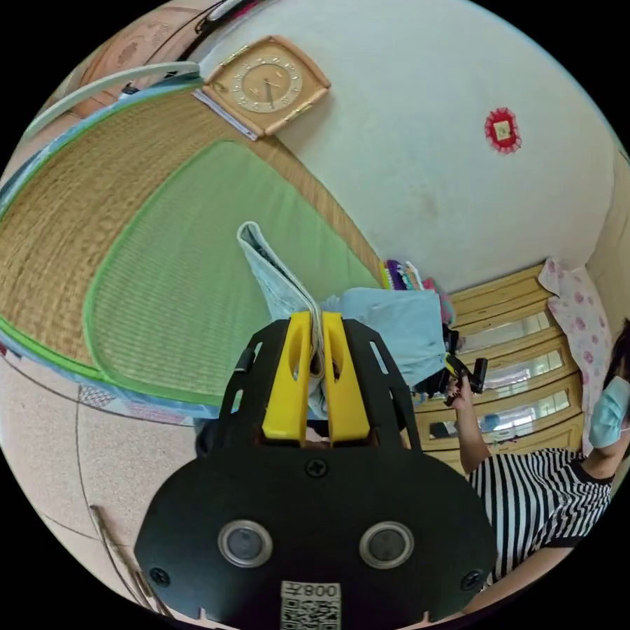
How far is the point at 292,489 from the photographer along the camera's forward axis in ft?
0.13

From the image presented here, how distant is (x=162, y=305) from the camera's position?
27.5 cm

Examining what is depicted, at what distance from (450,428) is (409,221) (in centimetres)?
193.7

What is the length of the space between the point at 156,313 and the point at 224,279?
15.8 centimetres

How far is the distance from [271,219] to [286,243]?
0.297ft

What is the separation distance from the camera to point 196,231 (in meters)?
0.35

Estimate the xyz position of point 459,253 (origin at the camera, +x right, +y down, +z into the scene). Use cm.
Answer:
(130.3, -56.6, 145.1)

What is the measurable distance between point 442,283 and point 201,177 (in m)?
2.24

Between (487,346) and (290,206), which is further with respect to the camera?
(487,346)

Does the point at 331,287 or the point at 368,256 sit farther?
the point at 368,256

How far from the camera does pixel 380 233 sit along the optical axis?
4.506ft

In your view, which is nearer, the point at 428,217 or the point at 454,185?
the point at 454,185

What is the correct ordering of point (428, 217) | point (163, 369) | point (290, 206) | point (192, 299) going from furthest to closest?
point (428, 217) > point (290, 206) > point (192, 299) > point (163, 369)

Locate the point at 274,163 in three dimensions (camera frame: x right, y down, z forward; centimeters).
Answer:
(-17.8, -66.0, 70.5)

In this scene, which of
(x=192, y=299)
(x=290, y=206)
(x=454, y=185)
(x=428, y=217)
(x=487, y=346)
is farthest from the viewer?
(x=487, y=346)

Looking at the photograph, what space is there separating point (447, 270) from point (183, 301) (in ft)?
6.90

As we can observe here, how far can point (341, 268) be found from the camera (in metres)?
0.90

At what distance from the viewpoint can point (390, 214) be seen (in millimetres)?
1209

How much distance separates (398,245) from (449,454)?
6.929 ft

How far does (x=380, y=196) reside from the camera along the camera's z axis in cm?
109.0

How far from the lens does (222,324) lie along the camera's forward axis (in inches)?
14.20

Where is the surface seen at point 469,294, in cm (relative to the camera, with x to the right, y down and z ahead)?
(178.3, -25.5, 185.9)

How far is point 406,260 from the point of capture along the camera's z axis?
1.60 metres
